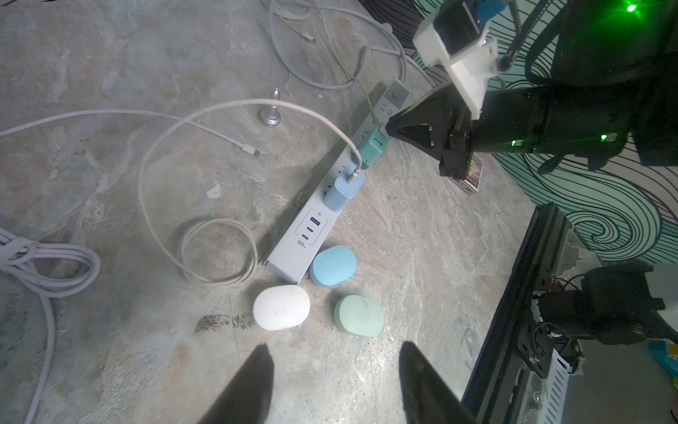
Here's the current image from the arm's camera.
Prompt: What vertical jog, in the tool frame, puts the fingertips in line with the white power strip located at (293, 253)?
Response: Move 6.7 cm down.

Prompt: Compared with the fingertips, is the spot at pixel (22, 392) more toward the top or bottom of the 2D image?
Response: The spot at pixel (22, 392) is closer to the bottom edge than the fingertips.

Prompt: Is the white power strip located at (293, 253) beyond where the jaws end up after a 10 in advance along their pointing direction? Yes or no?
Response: No

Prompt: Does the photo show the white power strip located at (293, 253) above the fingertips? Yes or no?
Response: Yes.

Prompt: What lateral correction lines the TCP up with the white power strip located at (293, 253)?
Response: Probably 4.6 cm left.

